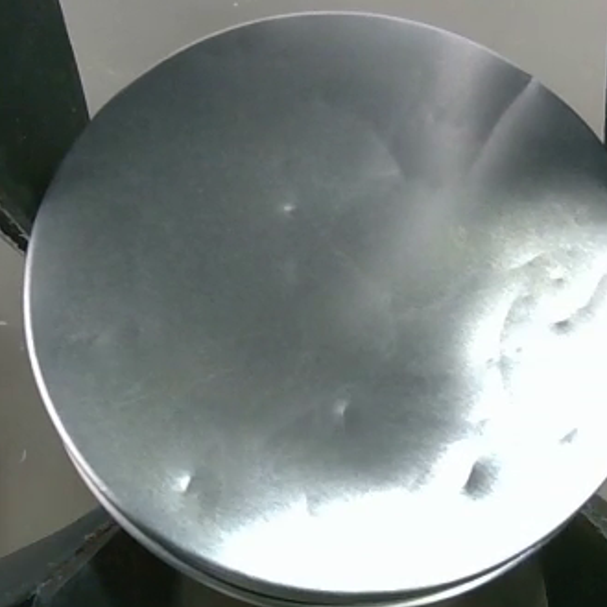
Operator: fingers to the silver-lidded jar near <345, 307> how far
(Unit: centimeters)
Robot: The gap is 6.4 centimeters.
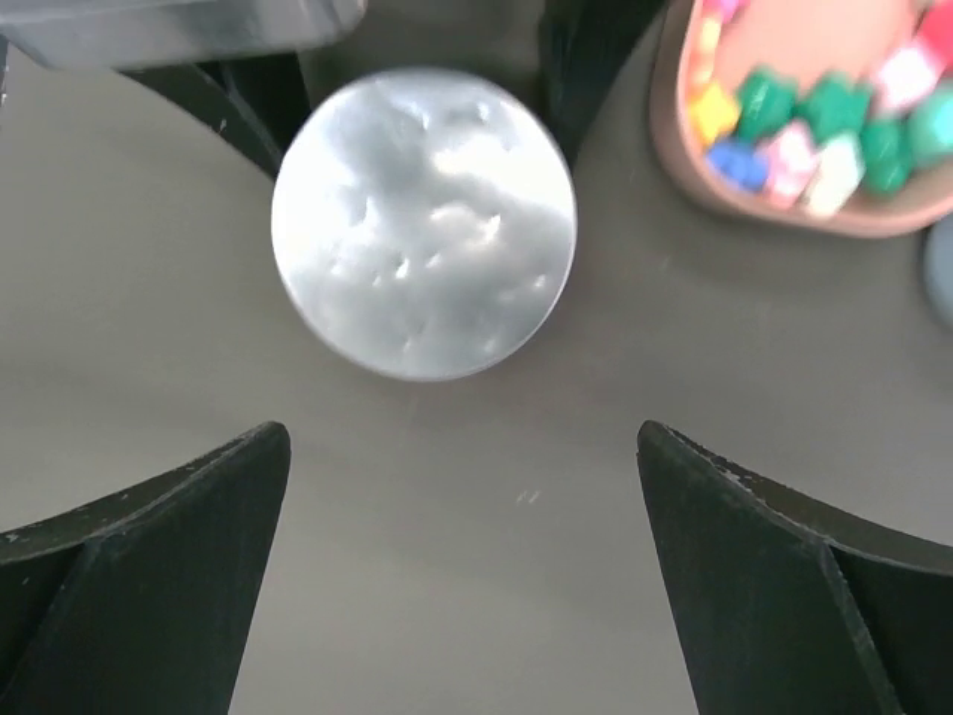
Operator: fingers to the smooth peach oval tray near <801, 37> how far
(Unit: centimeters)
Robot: The gap is 17.8 centimeters.
